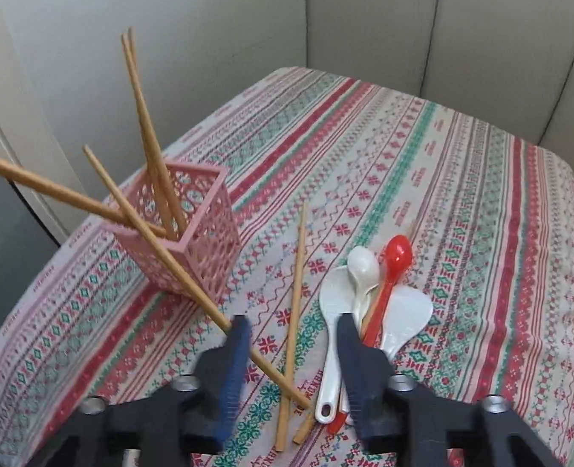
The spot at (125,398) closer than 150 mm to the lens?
no

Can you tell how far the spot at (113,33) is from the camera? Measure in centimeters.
That's 37.8 cm.

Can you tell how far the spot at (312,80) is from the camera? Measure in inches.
The camera is 20.0 in from the spot at (312,80).

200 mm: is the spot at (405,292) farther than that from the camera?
yes

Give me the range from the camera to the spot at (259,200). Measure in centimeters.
Approximately 34.6 cm.

